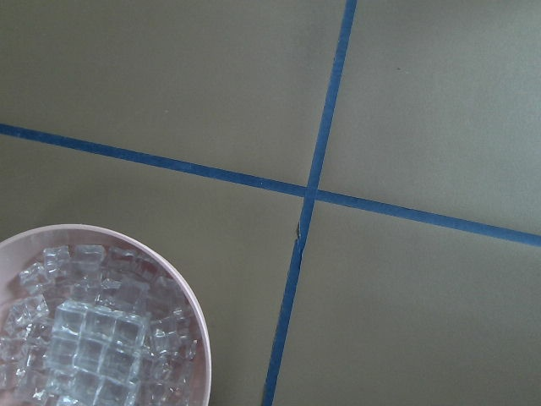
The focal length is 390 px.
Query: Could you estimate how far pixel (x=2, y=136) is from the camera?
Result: ~15.0 inches
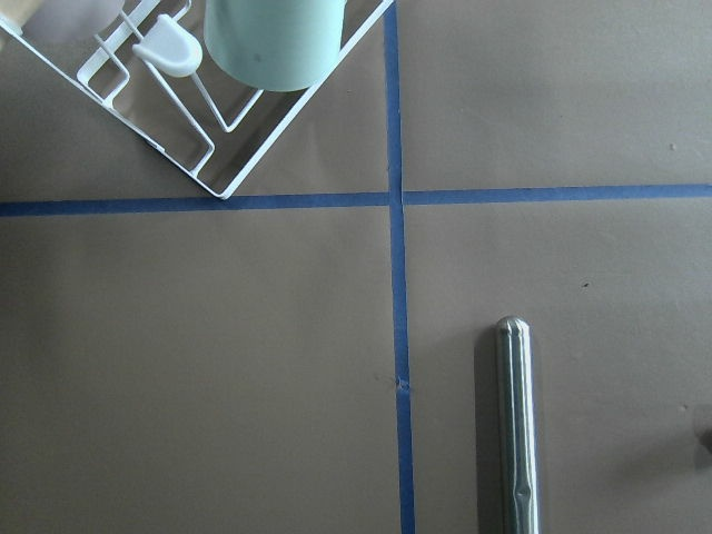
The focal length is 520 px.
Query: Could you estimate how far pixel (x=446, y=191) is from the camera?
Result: ~14.7 inches
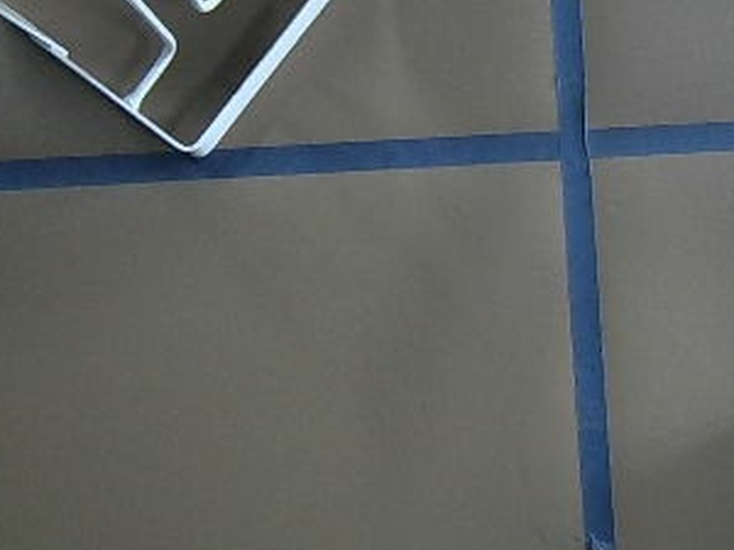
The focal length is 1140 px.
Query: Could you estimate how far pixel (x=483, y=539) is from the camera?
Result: ~14.5 inches
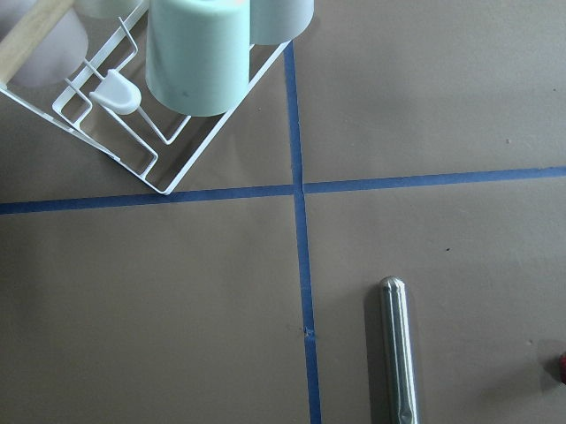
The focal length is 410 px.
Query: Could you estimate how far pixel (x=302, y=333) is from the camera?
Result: ~14.8 inches
